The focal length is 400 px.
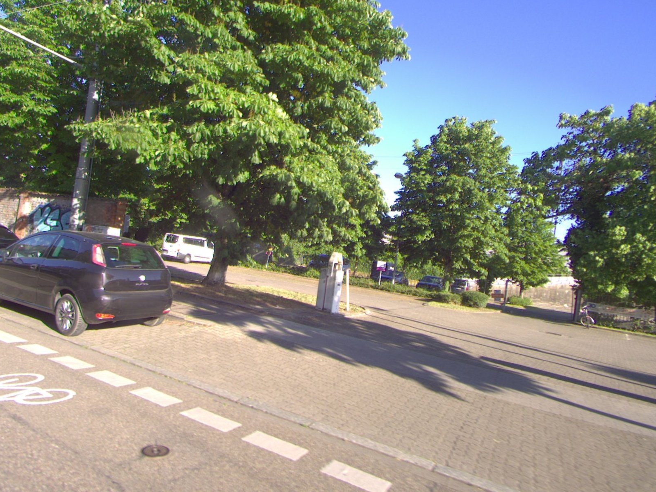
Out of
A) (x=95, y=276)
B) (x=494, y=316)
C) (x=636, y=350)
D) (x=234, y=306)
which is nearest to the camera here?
(x=95, y=276)

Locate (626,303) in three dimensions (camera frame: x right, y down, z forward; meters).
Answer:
(15.54, 2.90, 21.94)

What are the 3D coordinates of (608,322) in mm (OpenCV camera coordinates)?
(15764, 4165, 23622)

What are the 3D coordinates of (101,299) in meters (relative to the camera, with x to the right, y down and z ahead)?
(-3.22, 0.74, 5.57)

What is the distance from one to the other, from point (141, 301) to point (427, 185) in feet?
78.3

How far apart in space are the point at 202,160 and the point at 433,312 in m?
11.9

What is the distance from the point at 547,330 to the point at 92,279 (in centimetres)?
1791

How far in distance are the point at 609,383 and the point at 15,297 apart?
10.3 meters

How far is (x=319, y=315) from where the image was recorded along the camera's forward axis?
9760 millimetres

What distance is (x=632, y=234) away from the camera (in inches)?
860

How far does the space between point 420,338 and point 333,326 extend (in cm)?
200

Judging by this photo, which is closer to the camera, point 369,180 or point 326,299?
point 326,299

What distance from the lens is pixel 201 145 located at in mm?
8103

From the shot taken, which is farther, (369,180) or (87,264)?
(369,180)

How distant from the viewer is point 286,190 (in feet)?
30.2

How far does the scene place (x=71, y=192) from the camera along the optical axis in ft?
41.8

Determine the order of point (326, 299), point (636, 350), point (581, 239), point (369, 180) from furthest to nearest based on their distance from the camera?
point (581, 239), point (636, 350), point (369, 180), point (326, 299)

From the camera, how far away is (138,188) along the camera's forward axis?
50.6 feet

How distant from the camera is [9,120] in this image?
1157cm

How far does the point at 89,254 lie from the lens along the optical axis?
5856 mm

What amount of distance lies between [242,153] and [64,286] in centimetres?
405

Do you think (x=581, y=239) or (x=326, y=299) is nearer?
(x=326, y=299)

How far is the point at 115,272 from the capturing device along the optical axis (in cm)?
580
